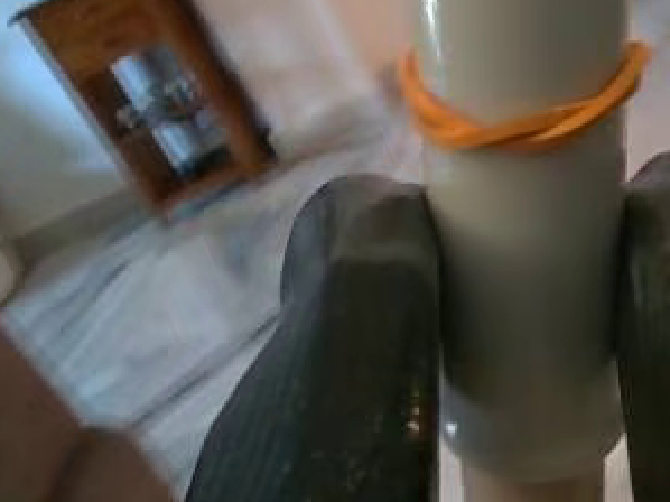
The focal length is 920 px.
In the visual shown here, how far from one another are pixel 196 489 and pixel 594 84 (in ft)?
0.150

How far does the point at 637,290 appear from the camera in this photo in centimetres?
7.8

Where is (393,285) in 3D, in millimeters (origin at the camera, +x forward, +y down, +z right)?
(77, 3, 5)

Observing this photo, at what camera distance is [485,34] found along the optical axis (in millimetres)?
74

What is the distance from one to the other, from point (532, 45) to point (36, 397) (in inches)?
33.58

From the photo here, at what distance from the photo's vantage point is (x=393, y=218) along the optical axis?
0.086 metres

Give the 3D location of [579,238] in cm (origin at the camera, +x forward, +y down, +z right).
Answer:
(8.3, -0.1, 2.3)

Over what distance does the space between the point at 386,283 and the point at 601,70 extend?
26 millimetres

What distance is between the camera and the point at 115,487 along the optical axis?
0.881 m

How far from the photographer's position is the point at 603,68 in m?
0.076

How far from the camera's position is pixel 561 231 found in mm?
83

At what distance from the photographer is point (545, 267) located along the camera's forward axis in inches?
3.36

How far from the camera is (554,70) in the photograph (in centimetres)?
7.4

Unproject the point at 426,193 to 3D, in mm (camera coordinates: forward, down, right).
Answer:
(90, -6, 9)

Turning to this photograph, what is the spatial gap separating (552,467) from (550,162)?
0.040 metres

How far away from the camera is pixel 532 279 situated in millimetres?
86
